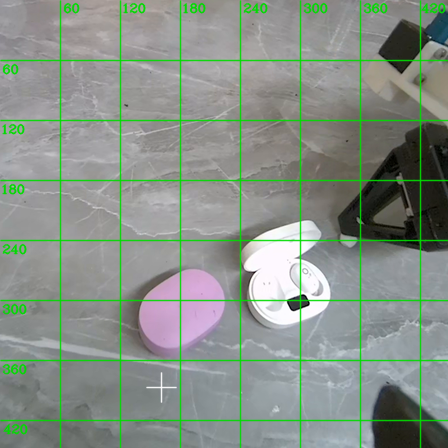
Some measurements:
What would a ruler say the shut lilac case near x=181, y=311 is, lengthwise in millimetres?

About 60 mm.

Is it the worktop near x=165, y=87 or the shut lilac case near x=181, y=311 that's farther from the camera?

The worktop.

